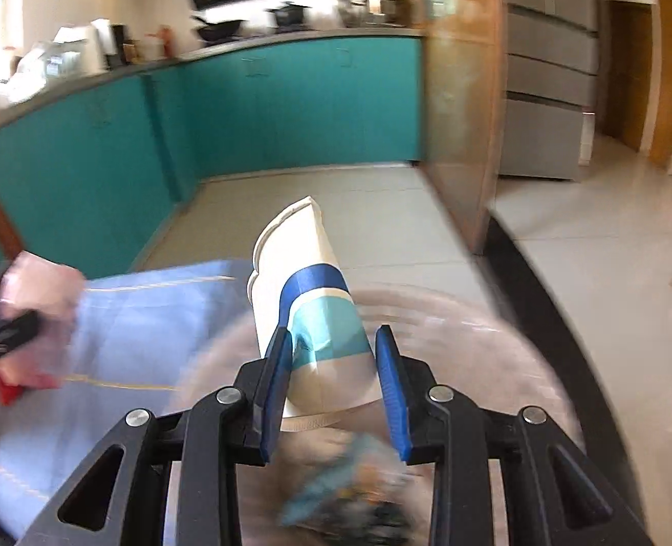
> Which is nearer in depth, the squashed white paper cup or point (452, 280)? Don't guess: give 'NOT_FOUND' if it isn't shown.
The squashed white paper cup
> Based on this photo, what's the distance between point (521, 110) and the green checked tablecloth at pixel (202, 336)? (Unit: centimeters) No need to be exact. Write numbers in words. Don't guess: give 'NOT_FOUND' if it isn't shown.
NOT_FOUND
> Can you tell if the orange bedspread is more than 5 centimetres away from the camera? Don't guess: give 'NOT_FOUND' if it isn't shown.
NOT_FOUND
